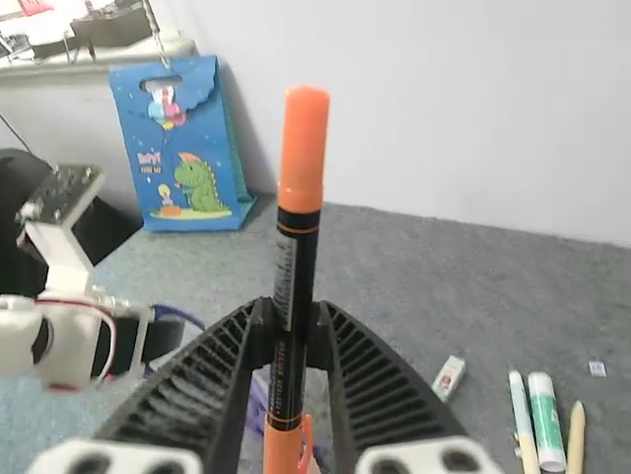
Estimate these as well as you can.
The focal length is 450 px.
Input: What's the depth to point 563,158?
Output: 527 mm.
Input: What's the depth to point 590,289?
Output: 464 mm.
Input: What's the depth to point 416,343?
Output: 477 mm.
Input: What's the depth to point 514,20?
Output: 469 mm.
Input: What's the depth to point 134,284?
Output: 722 mm.
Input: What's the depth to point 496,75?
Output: 507 mm.
